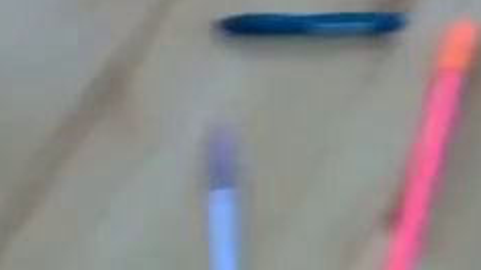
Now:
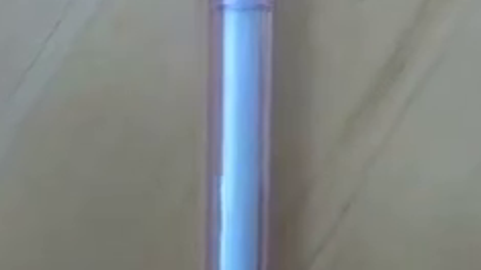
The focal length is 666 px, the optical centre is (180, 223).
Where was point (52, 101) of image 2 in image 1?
[127, 200]
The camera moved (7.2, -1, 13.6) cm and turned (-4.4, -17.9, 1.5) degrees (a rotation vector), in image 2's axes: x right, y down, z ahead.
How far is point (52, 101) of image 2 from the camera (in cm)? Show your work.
Match in image 1: (127, 200)
Lens distortion: small
Without the rotation = (127, 200) rotated by (4.4, 17.9, -1.5) degrees = (337, 146)
Shift in x = 337 − 52 = 285 px
Pixels from centre = 337 − 180 = 157 px
Depth = (focal length × move right − pixels from centre × move ahead) ÷ shift = (666 × 7.2 − 157 × 13.6) ÷ 285 = (4795.2 − 2135.2) ÷ 285 = 2660 ÷ 285 = 9.3 cm
